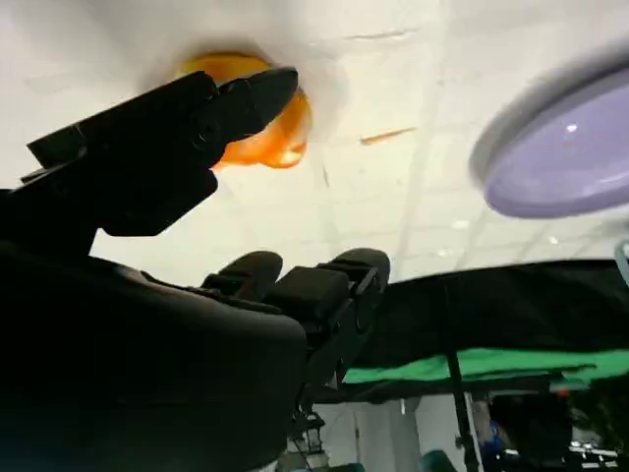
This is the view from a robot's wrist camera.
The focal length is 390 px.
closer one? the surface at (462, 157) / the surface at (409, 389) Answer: The surface at (462, 157).
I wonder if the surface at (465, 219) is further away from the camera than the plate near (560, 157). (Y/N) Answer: Y.
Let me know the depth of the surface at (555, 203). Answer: ~37.7 centimetres.
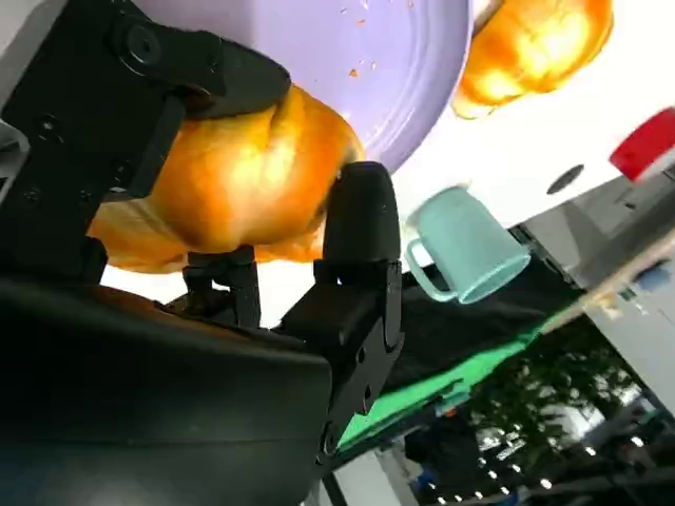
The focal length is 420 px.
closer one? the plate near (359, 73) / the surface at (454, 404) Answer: The plate near (359, 73).
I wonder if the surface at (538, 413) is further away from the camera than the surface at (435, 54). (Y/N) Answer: Y.
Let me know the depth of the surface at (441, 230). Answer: ~39.5 centimetres.
